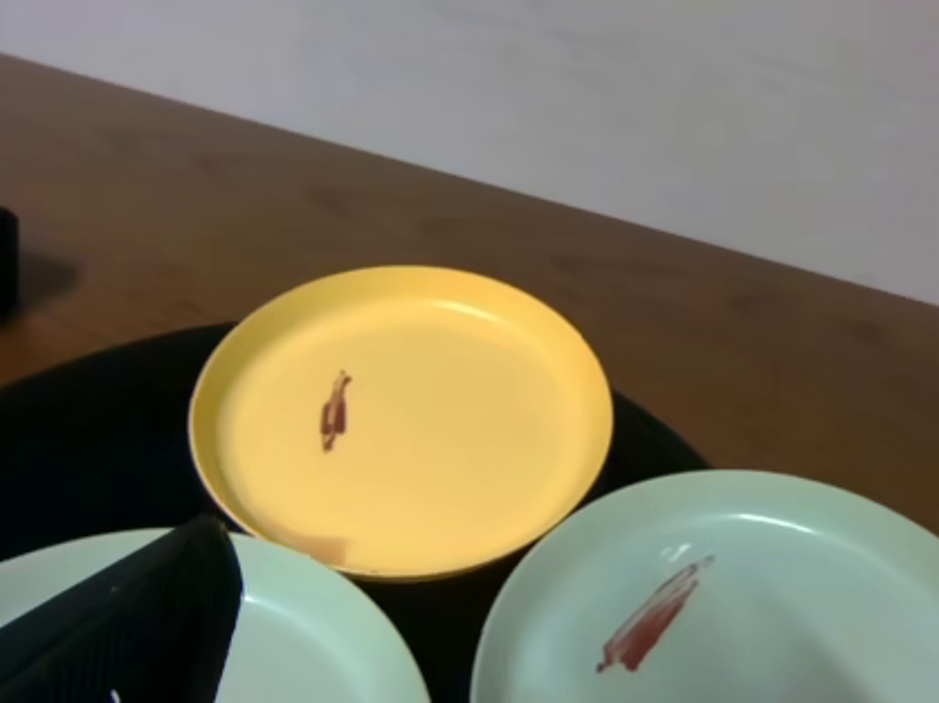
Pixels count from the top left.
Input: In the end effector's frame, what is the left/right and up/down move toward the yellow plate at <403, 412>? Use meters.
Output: Move the gripper 0.083 meters left and 0.123 meters down.
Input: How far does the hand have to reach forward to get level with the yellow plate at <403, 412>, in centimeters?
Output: 21.9 centimeters forward.
